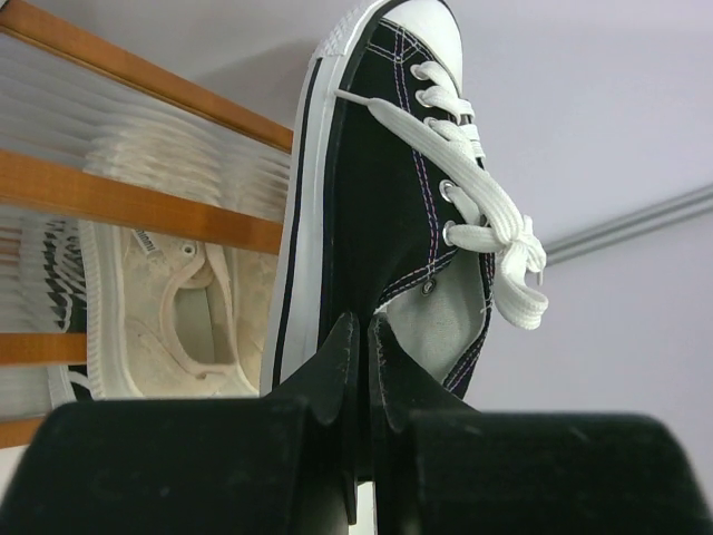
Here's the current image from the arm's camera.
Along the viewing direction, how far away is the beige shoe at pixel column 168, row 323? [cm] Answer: The camera sees the beige shoe at pixel column 168, row 323 at a depth of 26.3 cm.
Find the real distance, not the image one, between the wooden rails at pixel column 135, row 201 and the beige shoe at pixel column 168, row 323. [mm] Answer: Going straight from the wooden rails at pixel column 135, row 201 to the beige shoe at pixel column 168, row 323 covers 84 mm.
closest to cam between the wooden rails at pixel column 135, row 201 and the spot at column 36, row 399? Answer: Looking at the wooden rails at pixel column 135, row 201 and the spot at column 36, row 399, the camera sits closer to the wooden rails at pixel column 135, row 201.
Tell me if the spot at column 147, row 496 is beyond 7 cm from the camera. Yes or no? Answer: No.
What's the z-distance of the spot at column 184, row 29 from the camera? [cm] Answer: The spot at column 184, row 29 is at a depth of 33.4 cm.
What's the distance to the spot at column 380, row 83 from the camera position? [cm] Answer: The spot at column 380, row 83 lies at roughly 18.1 cm from the camera.
